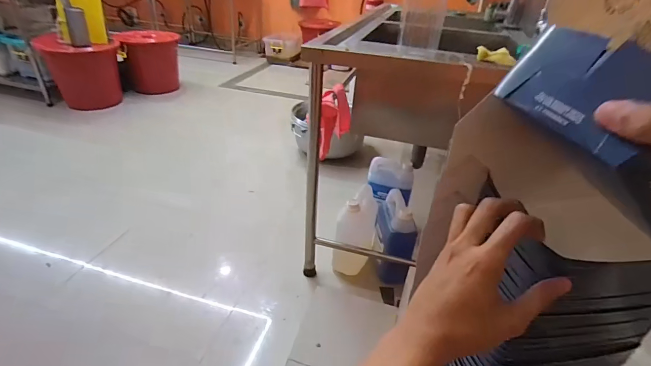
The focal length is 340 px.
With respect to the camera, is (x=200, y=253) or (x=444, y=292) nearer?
(x=444, y=292)

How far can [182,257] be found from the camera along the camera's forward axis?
1575 millimetres

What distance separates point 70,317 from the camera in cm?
112.2

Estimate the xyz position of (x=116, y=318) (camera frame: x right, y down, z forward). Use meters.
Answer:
(-0.750, 0.489, 1.235)

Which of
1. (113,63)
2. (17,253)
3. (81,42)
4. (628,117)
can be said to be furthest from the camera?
(113,63)

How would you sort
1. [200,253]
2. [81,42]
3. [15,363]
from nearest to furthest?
[15,363] < [200,253] < [81,42]

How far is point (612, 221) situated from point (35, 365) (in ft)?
4.634

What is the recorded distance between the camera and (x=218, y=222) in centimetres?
180.4

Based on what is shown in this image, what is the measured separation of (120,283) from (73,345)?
21.8 cm

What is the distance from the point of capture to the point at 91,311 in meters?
1.168

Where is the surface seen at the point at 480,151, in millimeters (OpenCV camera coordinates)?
(151, -30, 333)

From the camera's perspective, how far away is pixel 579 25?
0.980 ft

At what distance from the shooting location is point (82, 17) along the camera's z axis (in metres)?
2.163

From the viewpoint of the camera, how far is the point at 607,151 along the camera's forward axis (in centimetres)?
20.2

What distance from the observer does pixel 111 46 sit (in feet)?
7.816

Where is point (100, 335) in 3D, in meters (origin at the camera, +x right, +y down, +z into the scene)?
(-0.783, 0.532, 1.196)

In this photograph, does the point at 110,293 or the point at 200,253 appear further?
the point at 200,253

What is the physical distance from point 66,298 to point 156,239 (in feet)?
1.472

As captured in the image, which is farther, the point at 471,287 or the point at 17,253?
the point at 17,253

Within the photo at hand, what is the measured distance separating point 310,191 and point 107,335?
89.7cm

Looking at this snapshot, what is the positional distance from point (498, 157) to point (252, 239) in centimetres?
179.4

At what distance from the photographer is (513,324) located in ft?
0.882

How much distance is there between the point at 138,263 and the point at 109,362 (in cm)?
38.3
